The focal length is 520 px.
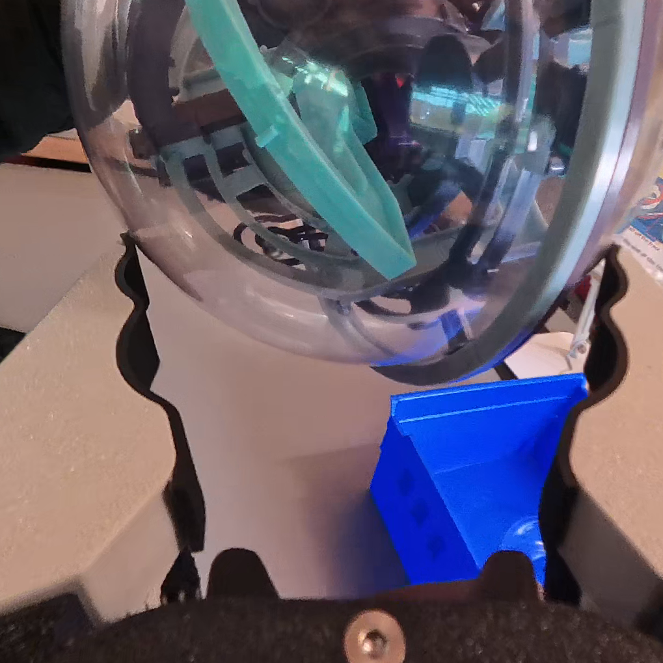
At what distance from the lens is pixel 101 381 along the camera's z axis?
89mm

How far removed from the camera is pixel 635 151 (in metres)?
0.077

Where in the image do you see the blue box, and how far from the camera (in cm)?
(469, 478), 48.4 cm

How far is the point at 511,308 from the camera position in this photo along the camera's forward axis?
9.5 centimetres

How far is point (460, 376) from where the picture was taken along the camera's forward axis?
10.9cm

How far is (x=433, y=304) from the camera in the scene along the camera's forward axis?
4.02 inches

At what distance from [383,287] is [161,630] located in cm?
6.6

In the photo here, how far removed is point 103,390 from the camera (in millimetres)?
87

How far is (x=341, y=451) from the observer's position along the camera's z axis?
47.4cm

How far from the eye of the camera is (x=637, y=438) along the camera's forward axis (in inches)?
2.87

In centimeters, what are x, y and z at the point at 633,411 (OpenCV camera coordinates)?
(4.6, 1.2, 7.7)

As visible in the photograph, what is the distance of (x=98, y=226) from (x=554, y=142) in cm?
62.5

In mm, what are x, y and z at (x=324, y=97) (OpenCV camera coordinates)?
(-1, -43, 91)
